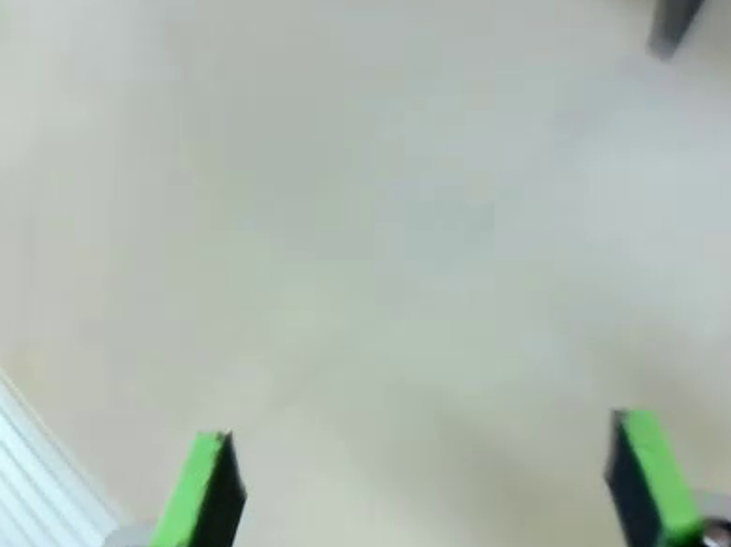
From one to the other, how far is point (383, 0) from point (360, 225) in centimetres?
10.8

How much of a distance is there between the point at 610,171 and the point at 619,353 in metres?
0.077

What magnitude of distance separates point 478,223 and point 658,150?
8.5 centimetres

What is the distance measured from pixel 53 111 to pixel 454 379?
278 mm

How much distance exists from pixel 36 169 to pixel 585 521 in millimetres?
358

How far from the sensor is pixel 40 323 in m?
0.379

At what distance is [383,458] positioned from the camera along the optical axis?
31.0 centimetres

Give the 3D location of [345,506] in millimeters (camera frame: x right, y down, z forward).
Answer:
(-9, 113, 316)

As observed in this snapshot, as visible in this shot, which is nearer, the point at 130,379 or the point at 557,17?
the point at 557,17

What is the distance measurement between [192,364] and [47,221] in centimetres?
13.0

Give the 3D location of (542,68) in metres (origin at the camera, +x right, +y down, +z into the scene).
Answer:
(0.078, -0.089, 0.283)

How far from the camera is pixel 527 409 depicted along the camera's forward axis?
288 millimetres

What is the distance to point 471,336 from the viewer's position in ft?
0.970

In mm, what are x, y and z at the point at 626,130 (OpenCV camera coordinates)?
(112, -60, 272)

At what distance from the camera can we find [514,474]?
0.289 metres

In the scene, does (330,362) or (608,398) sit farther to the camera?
(330,362)

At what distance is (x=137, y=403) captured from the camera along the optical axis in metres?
0.356

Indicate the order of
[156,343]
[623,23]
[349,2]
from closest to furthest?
[623,23] → [349,2] → [156,343]

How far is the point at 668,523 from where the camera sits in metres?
0.094

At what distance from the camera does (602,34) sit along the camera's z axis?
0.899 feet

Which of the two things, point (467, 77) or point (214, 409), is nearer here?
point (467, 77)

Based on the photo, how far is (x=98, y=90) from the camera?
0.360 meters

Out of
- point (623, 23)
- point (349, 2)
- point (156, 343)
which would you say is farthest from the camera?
point (156, 343)
